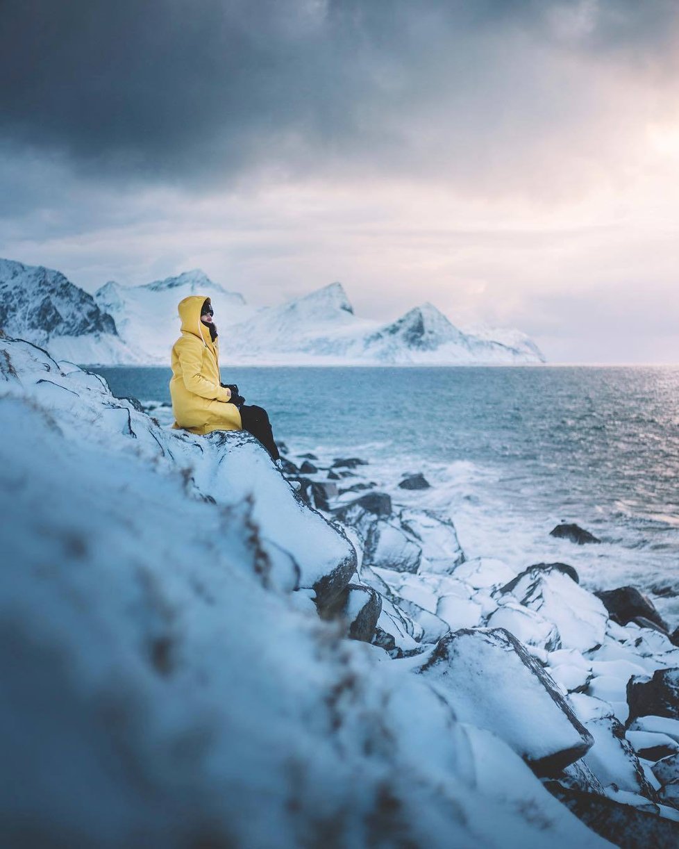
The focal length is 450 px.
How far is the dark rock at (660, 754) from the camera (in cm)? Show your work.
Edges: (639, 757), (678, 750)
Actual size ≈ 39.2 cm
Apparent size = sqrt((678 - 639)^2 + (757 - 750)^2) = 40 px
Distance = focal length * actual size / apparent size = 450 * 39.2 / 40 = 441.0 cm
